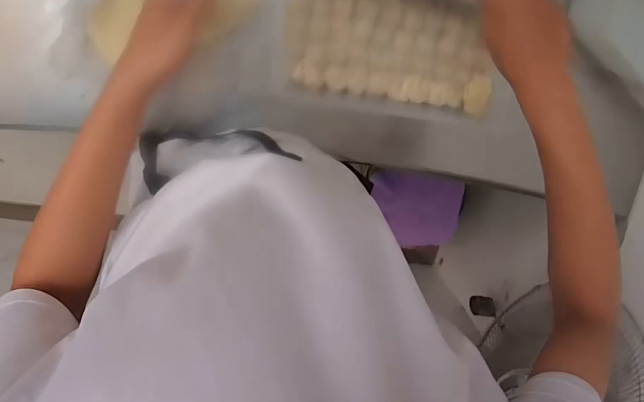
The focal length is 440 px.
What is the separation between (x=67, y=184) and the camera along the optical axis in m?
0.317

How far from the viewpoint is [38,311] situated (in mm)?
272

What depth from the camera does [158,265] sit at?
26.1cm

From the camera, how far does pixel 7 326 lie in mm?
254

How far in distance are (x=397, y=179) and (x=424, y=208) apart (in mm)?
131

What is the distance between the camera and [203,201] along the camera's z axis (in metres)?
0.352

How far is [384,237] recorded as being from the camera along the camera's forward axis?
0.315 m

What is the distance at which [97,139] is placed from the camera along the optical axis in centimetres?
32.0

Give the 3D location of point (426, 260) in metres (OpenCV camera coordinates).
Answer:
(0.417, 0.222, 1.673)

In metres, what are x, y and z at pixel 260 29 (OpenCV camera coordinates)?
(-0.066, -0.210, 0.498)

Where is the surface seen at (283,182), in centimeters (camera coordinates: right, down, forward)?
(-3.3, -1.6, 36.6)

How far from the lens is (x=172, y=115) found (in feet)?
1.751

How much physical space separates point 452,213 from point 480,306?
0.272m

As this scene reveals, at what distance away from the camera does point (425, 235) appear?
1.290m
